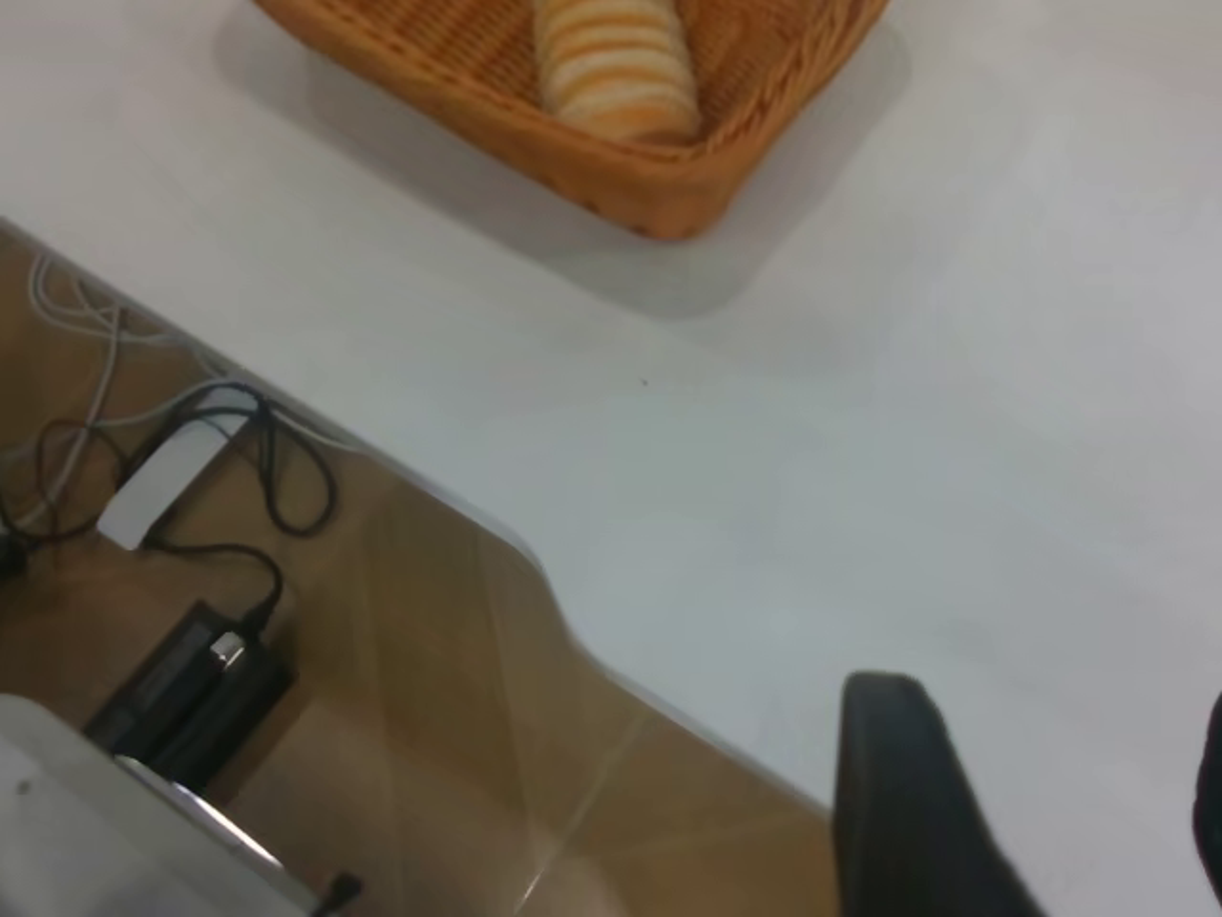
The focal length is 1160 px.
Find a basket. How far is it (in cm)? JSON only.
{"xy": [657, 163], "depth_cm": 41.1}
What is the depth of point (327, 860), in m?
1.240
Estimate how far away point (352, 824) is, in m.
1.255
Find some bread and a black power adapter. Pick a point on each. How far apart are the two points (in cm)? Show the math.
Bread: at (606, 56), depth ≈ 47.0 cm
Black power adapter: at (186, 675), depth ≈ 125.9 cm
Difference across the image ≈ 59.4 cm
Depth difference = 125.9 − 47.0 = 78.9 cm
Total distance = √(difference across the image² + depth difference²) = √(59.4² + 78.9²) = 98.8 cm
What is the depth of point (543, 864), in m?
1.226
